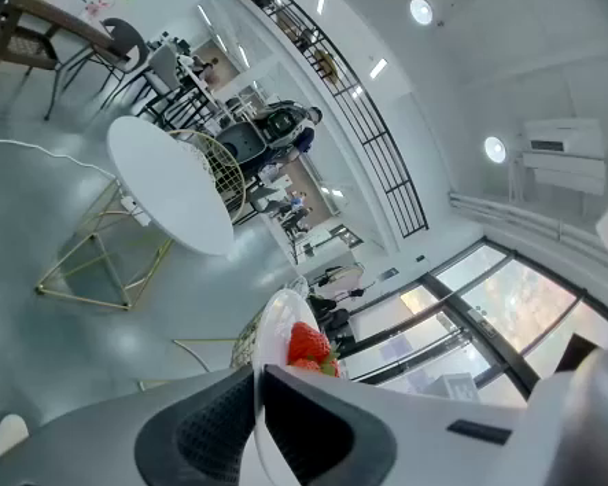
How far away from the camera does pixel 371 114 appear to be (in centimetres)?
476.8

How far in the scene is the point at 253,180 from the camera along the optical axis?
219.7 cm

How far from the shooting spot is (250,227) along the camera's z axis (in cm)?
368.5

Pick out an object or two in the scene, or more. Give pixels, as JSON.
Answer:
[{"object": "plate", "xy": [277, 335]}]

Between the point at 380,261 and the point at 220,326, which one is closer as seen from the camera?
the point at 220,326

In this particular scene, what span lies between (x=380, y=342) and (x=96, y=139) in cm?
486.4

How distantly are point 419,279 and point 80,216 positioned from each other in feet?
18.468

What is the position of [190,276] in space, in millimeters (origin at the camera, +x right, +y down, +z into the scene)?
(-829, 240, 1355)

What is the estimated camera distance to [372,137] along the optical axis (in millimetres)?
4935

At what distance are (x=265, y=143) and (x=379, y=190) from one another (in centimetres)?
409.6

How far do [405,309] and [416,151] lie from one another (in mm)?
3863

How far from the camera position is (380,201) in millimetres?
5188

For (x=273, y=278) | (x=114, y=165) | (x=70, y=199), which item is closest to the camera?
(x=114, y=165)

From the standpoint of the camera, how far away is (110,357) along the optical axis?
0.521 m

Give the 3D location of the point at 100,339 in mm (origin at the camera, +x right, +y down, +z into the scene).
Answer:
(-790, 377, 520)

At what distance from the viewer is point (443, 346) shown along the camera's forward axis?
10.002 ft

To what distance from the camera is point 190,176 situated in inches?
24.68

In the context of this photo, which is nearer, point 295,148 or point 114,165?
point 114,165
